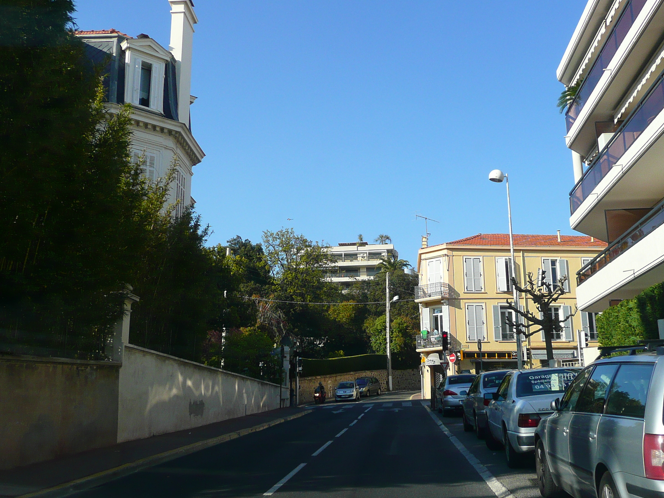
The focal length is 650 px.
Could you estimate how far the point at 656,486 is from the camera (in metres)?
4.30

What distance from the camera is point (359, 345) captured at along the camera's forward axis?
225ft

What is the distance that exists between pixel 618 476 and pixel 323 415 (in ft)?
79.7

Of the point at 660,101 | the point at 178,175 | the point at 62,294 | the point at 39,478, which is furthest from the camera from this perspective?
the point at 178,175

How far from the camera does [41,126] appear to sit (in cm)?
1001

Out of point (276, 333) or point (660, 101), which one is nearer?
point (660, 101)

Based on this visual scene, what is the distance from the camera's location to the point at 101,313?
13.6 m

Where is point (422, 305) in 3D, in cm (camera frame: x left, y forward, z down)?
(-713, 5091, 444)

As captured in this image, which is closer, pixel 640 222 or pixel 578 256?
pixel 640 222

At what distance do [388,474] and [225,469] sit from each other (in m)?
2.90

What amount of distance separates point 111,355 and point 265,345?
64.9ft

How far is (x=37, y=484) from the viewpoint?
361 inches

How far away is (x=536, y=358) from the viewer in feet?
144

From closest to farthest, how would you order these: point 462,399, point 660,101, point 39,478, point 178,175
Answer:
point 39,478, point 660,101, point 462,399, point 178,175

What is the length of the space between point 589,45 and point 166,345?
19.5 metres

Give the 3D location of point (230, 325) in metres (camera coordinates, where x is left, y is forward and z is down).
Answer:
(4.53, 29.36, 3.42)

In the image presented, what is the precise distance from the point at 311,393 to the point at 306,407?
14793mm

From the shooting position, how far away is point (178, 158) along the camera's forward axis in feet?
87.7

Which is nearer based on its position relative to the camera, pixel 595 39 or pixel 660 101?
pixel 660 101

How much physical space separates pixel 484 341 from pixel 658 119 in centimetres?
3403

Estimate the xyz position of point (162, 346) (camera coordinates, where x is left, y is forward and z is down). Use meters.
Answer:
(5.05, 19.71, 2.91)

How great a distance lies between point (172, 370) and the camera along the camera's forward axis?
18.9 m

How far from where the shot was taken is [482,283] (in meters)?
48.8
